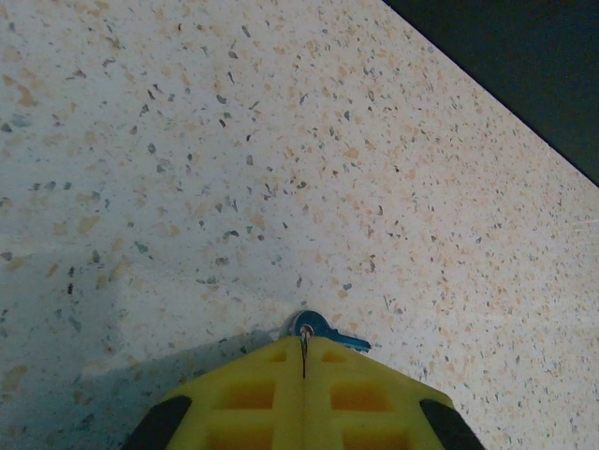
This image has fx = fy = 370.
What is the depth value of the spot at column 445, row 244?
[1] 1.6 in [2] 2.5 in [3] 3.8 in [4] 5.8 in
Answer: [4]
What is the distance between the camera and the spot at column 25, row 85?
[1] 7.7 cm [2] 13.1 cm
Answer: [1]
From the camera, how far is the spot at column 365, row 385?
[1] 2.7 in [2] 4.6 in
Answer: [1]
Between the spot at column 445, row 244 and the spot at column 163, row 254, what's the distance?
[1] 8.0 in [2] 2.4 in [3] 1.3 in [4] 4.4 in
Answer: [4]
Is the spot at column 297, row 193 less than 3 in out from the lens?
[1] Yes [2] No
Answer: [2]
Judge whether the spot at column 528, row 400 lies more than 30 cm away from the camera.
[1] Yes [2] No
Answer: [2]
